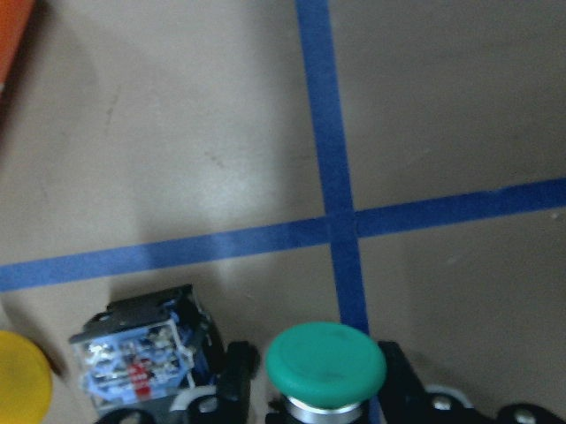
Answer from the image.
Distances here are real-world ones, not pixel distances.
Prompt: What's the length of the vector from point column 422, row 55 to point column 501, row 287?
Response: 8.7 cm

Prompt: What's the length of the vector from point column 512, row 55 to point column 416, row 56?
Response: 3.0 cm

Prompt: What's the length of the vector from point column 198, row 273 to point column 423, row 124?
Response: 9.4 cm

Prompt: Estimate how far from the lens point column 423, row 124 is.
Response: 13.6 cm

